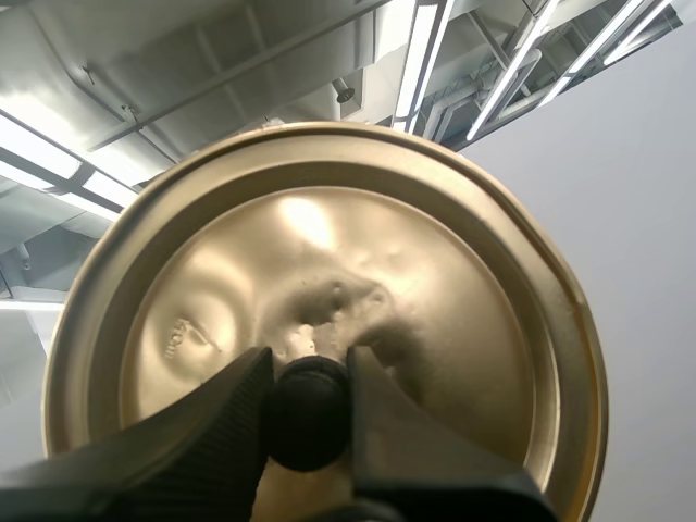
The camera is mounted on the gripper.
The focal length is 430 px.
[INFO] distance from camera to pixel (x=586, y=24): 2395 millimetres.
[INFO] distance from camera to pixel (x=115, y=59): 1063 millimetres.
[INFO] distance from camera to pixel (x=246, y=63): 1227 millimetres.
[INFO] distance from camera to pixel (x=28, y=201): 1709 millimetres.
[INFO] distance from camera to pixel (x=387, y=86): 1761 millimetres.
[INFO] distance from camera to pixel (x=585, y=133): 411 millimetres.
